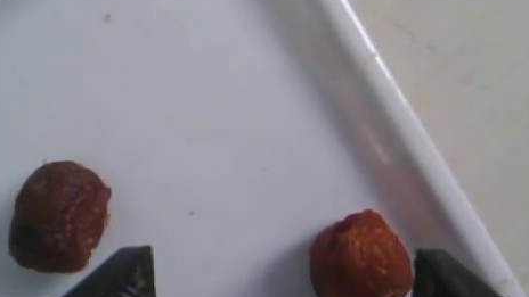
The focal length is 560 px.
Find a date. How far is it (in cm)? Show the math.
Position in the image: (360, 265)
Edges: (316, 291), (402, 243)
Span in pixels = sqrt((402 - 316)^2 + (291 - 243)^2) = 98 px
Physical span ≈ 2.4 cm
Depth = focal length * physical span / span in pixels = 560 * 2.4 / 98 = 13.7 cm
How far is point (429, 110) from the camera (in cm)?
15.0
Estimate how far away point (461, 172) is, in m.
0.15
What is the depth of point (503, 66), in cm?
14.9
